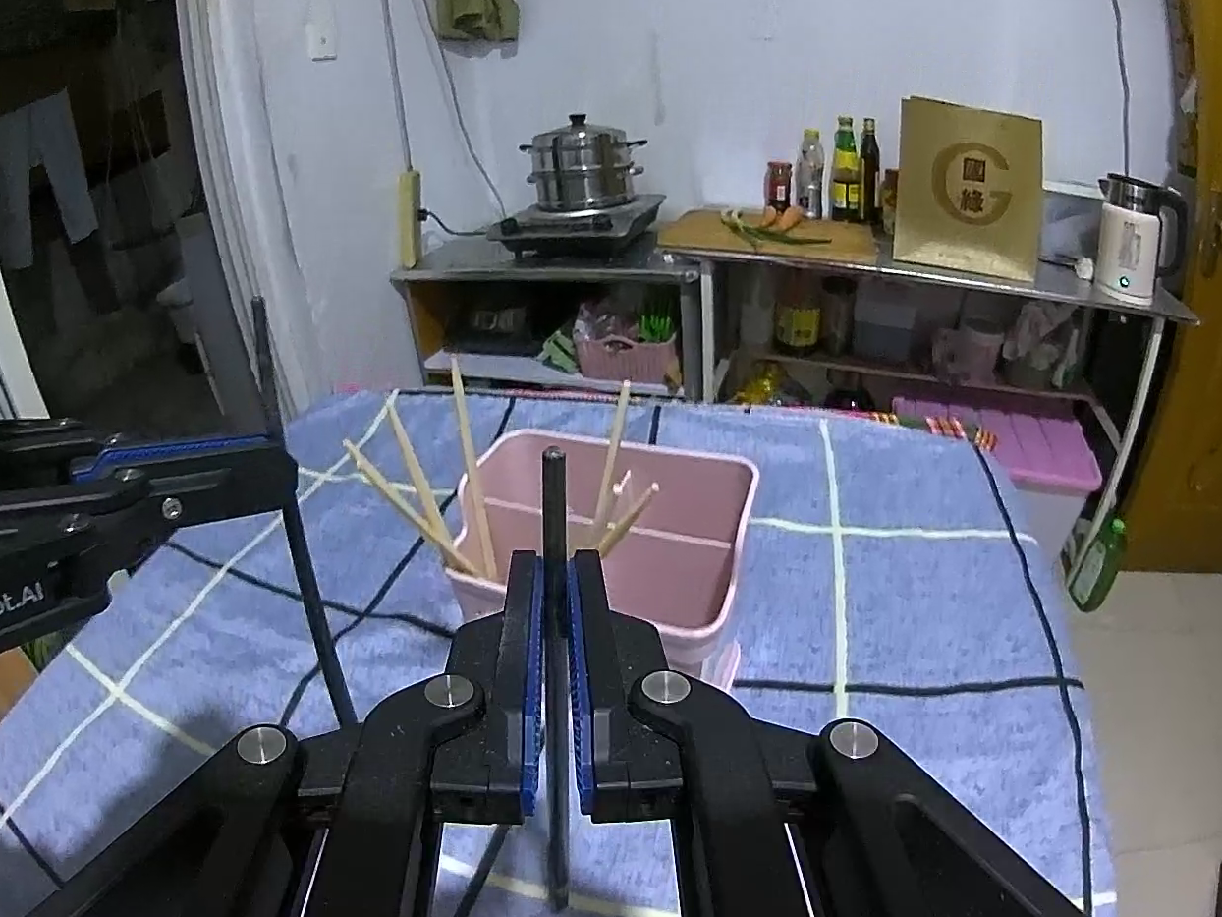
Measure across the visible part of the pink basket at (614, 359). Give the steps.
Real size ~ 22.2 cm
Opposite edges: (578, 360), (676, 360)
Size in pixels = 676 - 578 = 98 px
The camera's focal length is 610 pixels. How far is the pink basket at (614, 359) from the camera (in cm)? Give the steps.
Distance = focal length * real size / size in pixels = 610 * 22.2 / 98 = 138.2 cm
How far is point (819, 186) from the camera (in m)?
1.317
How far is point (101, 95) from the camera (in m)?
2.039
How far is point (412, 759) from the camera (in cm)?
6.4
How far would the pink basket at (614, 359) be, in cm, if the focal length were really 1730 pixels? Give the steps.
Distance = focal length * real size / size in pixels = 1730 * 22.2 / 98 = 391.9 cm
